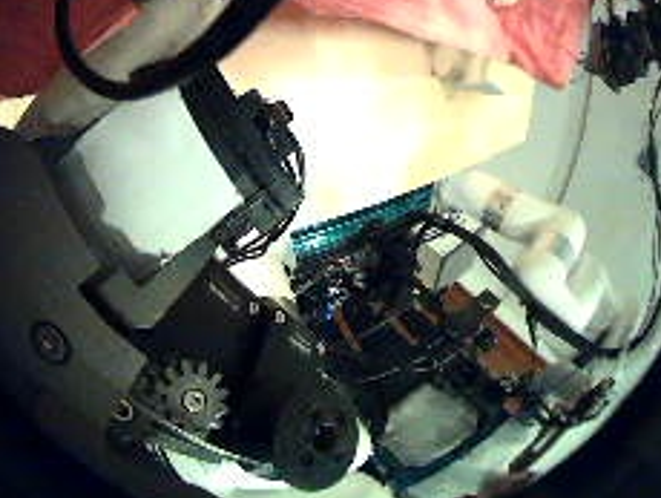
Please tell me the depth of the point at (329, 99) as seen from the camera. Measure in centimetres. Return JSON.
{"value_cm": 19.1}
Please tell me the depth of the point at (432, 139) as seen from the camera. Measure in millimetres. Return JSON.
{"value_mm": 299}
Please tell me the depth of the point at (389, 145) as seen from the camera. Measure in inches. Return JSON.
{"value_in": 10.6}
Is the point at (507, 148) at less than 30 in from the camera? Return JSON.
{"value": true}
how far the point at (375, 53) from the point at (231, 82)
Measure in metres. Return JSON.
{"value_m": 0.165}
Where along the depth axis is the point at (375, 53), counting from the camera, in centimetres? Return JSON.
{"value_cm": 17.0}
